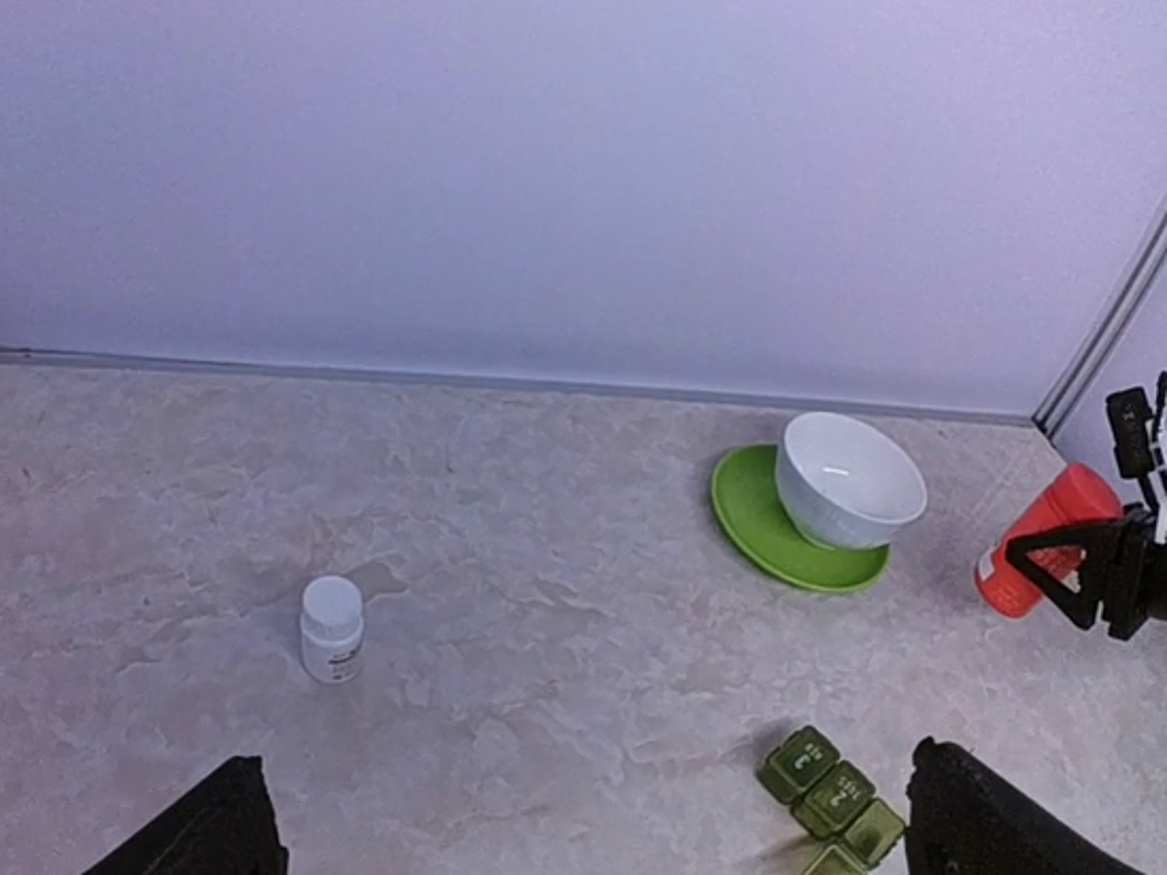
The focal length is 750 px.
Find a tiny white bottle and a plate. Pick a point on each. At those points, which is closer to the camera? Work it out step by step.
Tiny white bottle: pixel (332, 599), depth ≈ 34.5 cm
Plate: pixel (747, 508), depth ≈ 54.9 cm
Comparison: 34.5 < 54.9
Answer: tiny white bottle
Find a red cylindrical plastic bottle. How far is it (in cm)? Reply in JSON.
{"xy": [1078, 493], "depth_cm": 39.8}
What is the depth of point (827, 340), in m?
0.70
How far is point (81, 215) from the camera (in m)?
0.46
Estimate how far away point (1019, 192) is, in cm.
62.6
